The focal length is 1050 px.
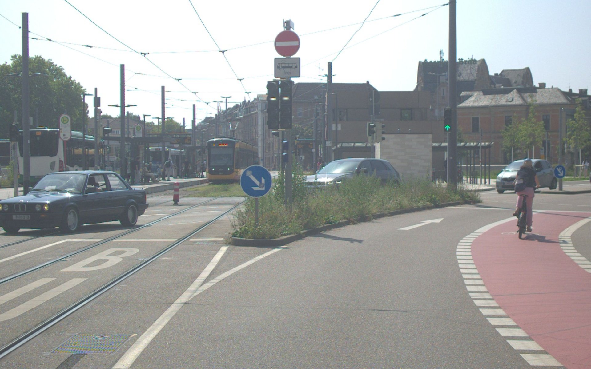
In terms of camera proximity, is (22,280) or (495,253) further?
(495,253)

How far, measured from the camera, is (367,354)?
27.4 feet

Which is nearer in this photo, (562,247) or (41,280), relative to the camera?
(41,280)

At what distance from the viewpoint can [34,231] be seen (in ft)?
73.6

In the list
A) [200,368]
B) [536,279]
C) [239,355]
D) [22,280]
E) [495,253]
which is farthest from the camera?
[495,253]

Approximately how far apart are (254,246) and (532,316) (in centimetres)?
916

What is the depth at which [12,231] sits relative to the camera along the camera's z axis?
22373mm

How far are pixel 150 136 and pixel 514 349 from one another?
5540cm

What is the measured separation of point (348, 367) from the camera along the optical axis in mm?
7857

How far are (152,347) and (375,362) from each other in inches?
71.4

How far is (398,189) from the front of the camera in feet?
106

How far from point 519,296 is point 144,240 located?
9.50m

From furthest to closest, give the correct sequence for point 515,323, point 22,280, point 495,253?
point 495,253 > point 22,280 > point 515,323

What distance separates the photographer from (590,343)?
9051mm

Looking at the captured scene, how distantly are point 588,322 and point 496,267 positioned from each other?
5.31 meters

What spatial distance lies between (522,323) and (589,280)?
14.2 ft

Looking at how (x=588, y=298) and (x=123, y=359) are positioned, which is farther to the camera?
(x=588, y=298)

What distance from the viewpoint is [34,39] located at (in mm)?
40869

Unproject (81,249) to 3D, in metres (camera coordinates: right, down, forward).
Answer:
(-3.61, 1.17, 17.95)

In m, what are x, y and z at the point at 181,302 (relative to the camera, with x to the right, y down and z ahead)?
(-1.18, 1.28, 11.16)

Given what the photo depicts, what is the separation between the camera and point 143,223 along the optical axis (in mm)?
25153

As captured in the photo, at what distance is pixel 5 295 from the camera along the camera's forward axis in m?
11.6

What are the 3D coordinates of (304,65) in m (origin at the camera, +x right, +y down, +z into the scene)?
(0.25, -2.57, 23.63)
